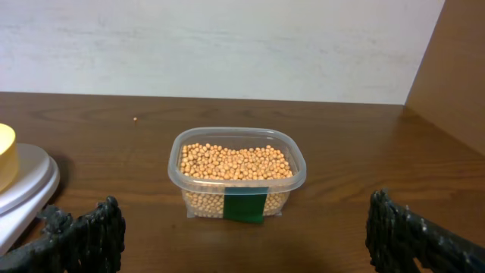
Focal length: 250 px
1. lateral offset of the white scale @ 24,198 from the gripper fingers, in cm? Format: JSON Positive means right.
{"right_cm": -23.5}
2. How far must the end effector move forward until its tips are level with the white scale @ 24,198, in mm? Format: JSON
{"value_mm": 138}
